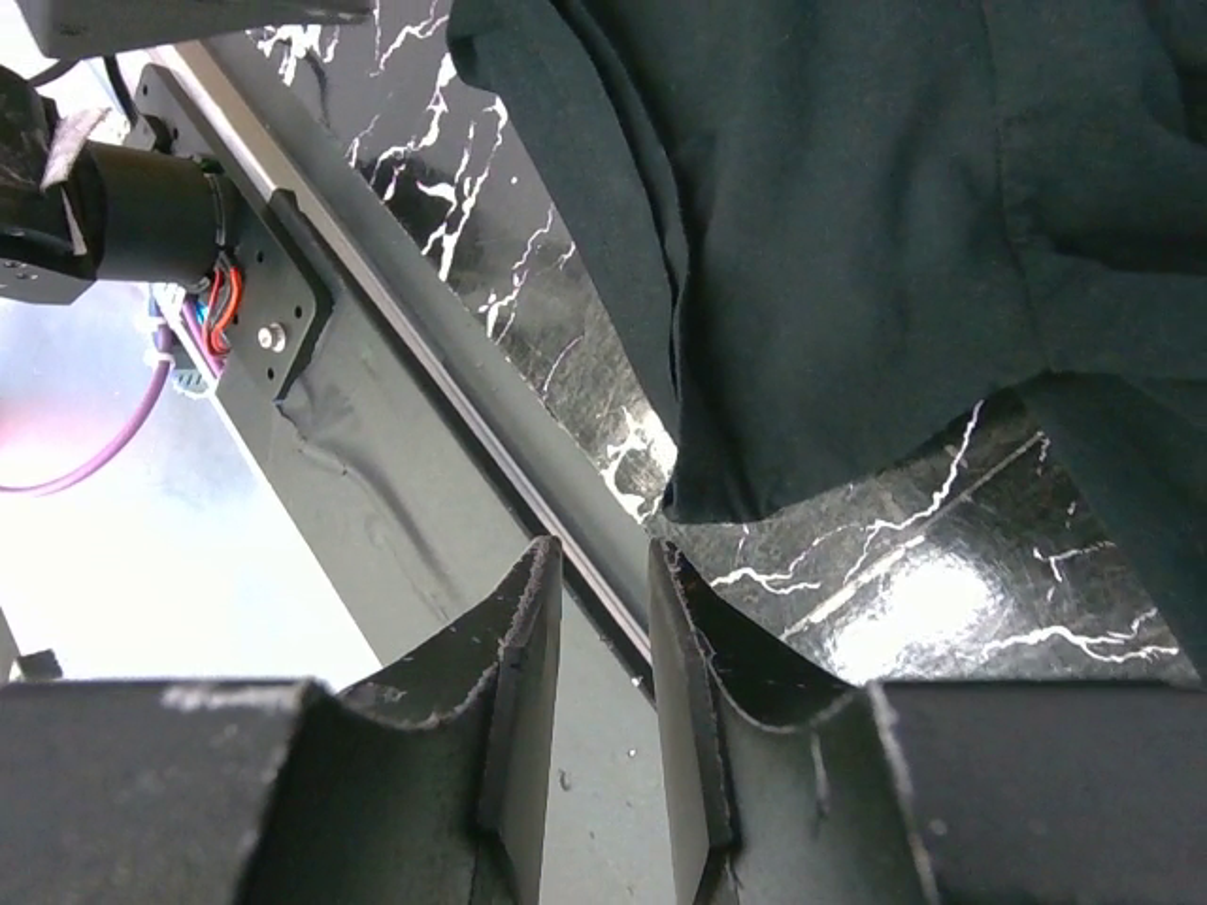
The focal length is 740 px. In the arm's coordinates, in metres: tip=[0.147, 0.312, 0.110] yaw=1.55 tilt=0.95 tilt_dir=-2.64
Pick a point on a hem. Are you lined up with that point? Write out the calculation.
Hem: at (830, 445)
Where the gripper would land, going straight down: (784, 500)
Error right in the picture ≈ 0.016 m
Error up in the picture ≈ 0.017 m
Picture right, in the arm's axes = (cos(yaw), sin(yaw)) = (cos(1.55), sin(1.55)) = (0.021, 1.000)
Picture up, in the arm's axes = (-sin(yaw), cos(yaw)) = (-1.000, 0.021)
Move = error right · picture right + error up · picture up = 0.016 · (0.021, 1.000) + 0.017 · (-1.000, 0.021) = (-0.017, 0.016) m
Target = tip + move = (0.147, 0.312) + (-0.017, 0.016) = (0.130, 0.328) m
Length of the move = √((-0.017)² + 0.016²) = 0.023 m
Lined up (within 0.02 m)? 0.023 ≥ 0.02, so no
